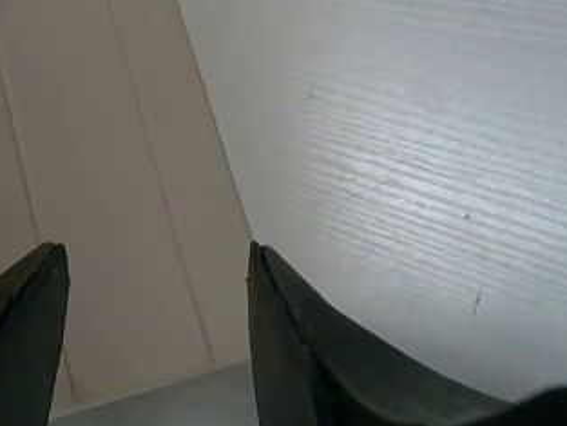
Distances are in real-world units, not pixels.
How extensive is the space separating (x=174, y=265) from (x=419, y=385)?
170mm

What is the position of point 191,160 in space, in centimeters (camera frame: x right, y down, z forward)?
(-3.8, -2.2, 28.8)

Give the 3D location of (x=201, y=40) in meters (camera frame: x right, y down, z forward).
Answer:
(-0.039, -0.083, 0.335)

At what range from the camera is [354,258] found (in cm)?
30.7

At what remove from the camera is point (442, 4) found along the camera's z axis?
305 mm

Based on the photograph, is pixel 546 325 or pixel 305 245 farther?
pixel 305 245

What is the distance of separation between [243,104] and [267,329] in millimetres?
221

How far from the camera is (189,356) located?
0.233 metres

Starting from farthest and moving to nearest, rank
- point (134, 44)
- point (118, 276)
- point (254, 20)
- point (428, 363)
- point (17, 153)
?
point (254, 20) > point (428, 363) > point (134, 44) > point (118, 276) > point (17, 153)

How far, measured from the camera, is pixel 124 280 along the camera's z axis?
204 millimetres

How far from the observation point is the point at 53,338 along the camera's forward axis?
0.129 meters

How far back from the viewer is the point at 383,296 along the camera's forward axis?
0.992ft

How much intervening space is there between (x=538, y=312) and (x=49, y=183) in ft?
0.636

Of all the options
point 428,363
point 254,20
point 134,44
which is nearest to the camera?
point 134,44

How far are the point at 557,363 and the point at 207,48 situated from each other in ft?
0.653

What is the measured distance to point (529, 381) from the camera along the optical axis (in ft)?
0.932

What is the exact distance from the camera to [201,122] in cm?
31.7

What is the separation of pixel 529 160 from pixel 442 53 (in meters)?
0.056

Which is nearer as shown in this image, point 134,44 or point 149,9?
point 134,44

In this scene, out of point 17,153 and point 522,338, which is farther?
point 522,338

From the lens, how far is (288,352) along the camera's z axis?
9.6 cm

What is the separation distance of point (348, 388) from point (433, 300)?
22.6 cm

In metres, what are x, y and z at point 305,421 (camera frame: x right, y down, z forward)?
(0.002, 0.024, 0.083)
